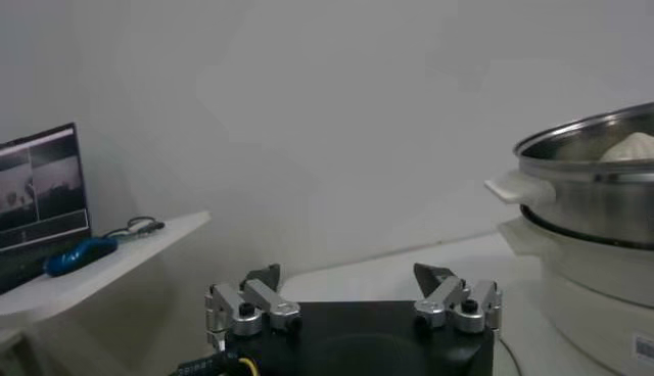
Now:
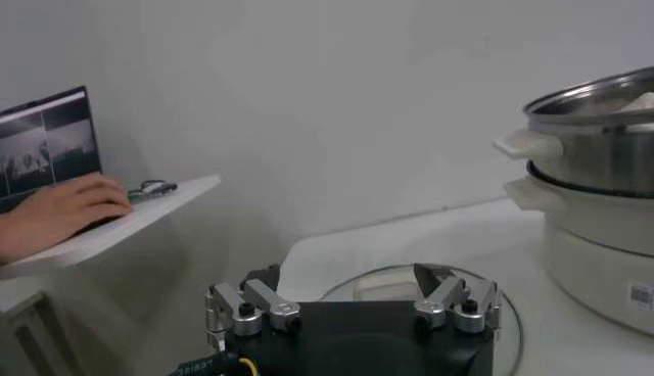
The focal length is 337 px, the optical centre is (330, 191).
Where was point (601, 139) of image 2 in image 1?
[594, 187]
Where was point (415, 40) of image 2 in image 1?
[404, 76]
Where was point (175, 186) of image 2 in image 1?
[162, 225]
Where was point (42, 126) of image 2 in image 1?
[28, 163]
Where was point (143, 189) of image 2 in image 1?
[130, 228]
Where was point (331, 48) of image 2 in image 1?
[321, 84]
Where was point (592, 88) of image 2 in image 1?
[581, 126]
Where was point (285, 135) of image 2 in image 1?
[276, 169]
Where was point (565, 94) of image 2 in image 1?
[554, 132]
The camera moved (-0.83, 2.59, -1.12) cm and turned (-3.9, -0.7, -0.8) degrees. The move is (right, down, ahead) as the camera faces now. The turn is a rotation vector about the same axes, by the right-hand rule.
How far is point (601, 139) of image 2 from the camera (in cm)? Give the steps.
In image 1: (594, 187)
Lens distortion: small
Corrected for the turn = (594, 187) rotated by (3.9, 0.7, 0.8) degrees = (602, 168)
Parallax in y = 168 - 139 = 29 px
Pixels from centre = 168 - 191 = -23 px
Depth = (focal length * move down - pixels from centre * move ahead) / parallax = (337 * 2.59 - (-23) * (-1.12)) / 29 = (872.83 - 25.76) / 29 = 847.07 / 29 = 29.2 cm
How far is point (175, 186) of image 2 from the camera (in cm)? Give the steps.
In image 1: (162, 225)
Lens distortion: small
Corrected for the turn = (162, 225) rotated by (3.9, 0.7, 0.8) degrees = (168, 200)
Parallax in y = 200 - 186 = 14 px
Pixels from centre = 200 - 191 = 9 px
Depth = (focal length * move down - pixels from centre * move ahead) / parallax = (337 * 2.59 - 9 * (-1.12)) / 14 = (872.83 - (-10.08)) / 14 = 882.91 / 14 = 63.1 cm
